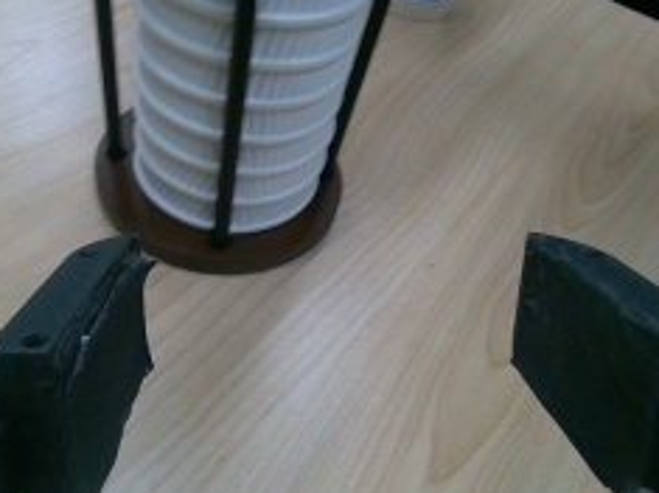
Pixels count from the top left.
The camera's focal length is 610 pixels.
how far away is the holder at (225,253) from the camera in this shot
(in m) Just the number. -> 0.232
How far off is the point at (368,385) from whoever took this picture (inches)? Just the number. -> 8.7
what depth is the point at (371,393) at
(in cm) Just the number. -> 21.8
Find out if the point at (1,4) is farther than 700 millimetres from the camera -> No.
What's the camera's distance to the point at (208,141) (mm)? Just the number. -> 205
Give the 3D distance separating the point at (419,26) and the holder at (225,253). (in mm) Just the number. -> 256
